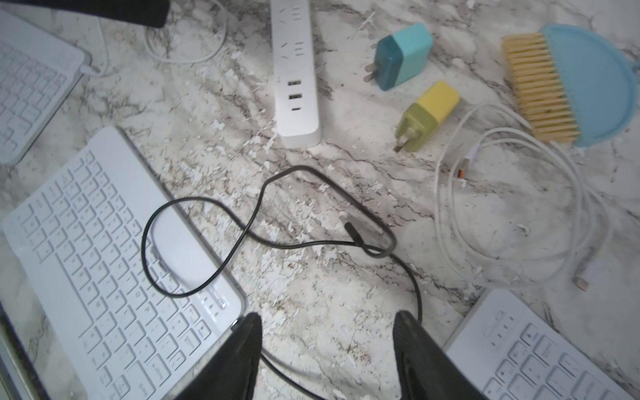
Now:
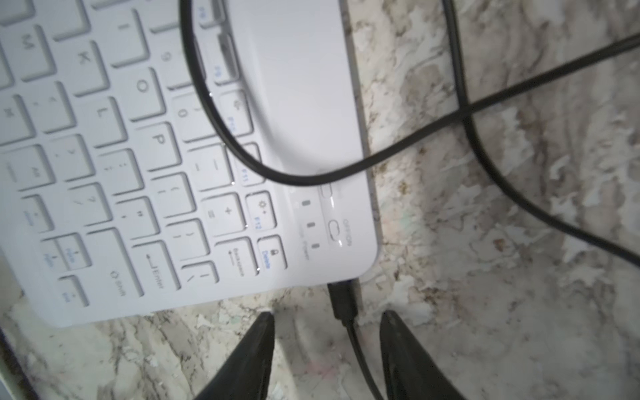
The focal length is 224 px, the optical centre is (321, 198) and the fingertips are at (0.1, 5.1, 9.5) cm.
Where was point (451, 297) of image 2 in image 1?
[287, 300]
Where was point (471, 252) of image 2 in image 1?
[282, 276]
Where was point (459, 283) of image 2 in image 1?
[287, 292]
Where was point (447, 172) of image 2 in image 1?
[255, 253]
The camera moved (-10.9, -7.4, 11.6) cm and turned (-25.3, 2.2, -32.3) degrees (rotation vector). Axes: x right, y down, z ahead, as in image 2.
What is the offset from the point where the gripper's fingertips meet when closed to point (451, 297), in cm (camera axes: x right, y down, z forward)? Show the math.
Match in image 1: (287, 300)
Lens distortion: small
With the camera's turn undone = (287, 300) rotated by (25.3, -2.2, 32.3) degrees = (261, 167)
Shift in x = 261 - 451 = -190 px
Pixels from centre = 261 - 321 = -60 px
Depth = (focal length × move right - pixels from centre × move ahead) / shift = (224 × (-10.9) - (-60) × 11.6) / (-190) = (-2441.6 - (-696)) / (-190) = -1745.6 / (-190) = 9.2 cm
Right of the camera ≈ 5.3 cm
Down from the camera ≈ 3.8 cm
From the fingertips = (right, down, depth) - fingertips = (5.3, 3.8, 9.2) - (0.1, 5.1, 9.5) = (5.2, -1.3, -0.3) cm
Would closing now pinch that exact spot? no
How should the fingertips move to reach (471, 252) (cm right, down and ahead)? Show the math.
Match in image 1: (282, 276)
Lens distortion: small
With the camera's turn undone = (282, 276) rotated by (25.3, -2.2, 32.3) degrees = (267, 145)
Shift in x = 267 - 471 = -204 px
Pixels from centre = 267 - 321 = -54 px
Depth = (focal length × move right - pixels from centre × move ahead) / shift = (224 × (-10.9) - (-54) × 11.6) / (-204) = (-2441.6 - (-626.4)) / (-204) = -1815.2 / (-204) = 8.9 cm
Right of the camera = (x - centre x) × depth / focal length = (471 - 321) × 8.9 / 224 = 6.0 cm
Down from the camera = (y - centre y) × depth / focal length = (252 - 198) × 8.9 / 224 = 2.1 cm
From the fingertips = (right, down, depth) - fingertips = (6.0, 2.1, 8.9) - (0.1, 5.1, 9.5) = (5.9, -3.0, -0.6) cm
Would closing now pinch that exact spot? no
